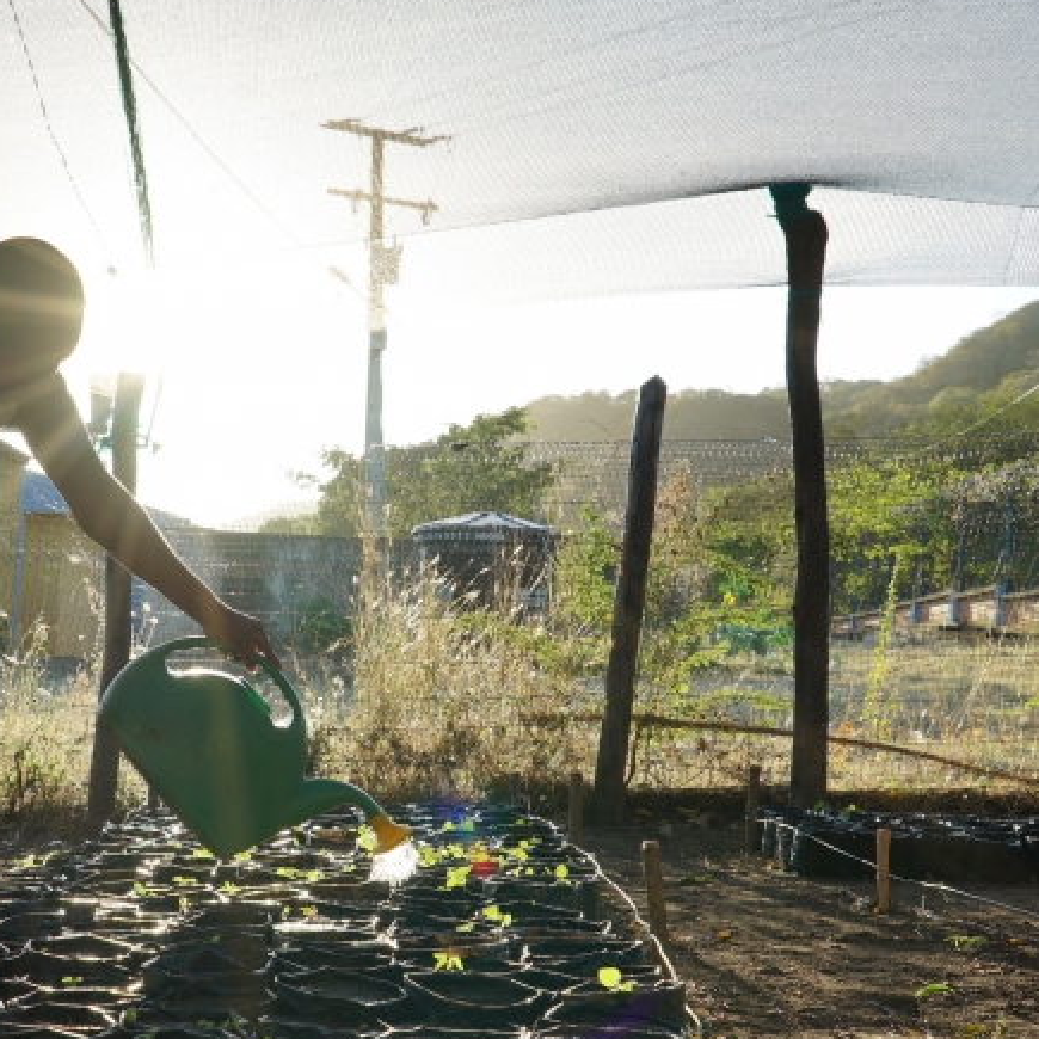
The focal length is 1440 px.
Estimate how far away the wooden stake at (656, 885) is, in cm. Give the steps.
Opposite edges: (649, 840), (662, 942)
Actual size ≈ 25.1 cm
Size in pixels = sqrt((662 - 649)^2 + (942 - 840)^2) = 103 px
Distance = focal length * actual size / size in pixels = 1440 * 25.1 / 103 = 350.9 cm
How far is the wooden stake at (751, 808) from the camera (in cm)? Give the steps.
Opposite edges: (753, 764), (751, 853)
Actual size ≈ 34.2 cm
Size in pixels = sqrt((753 - 751)^2 + (853 - 764)^2) = 89 px
Distance = focal length * actual size / size in pixels = 1440 * 34.2 / 89 = 553.3 cm
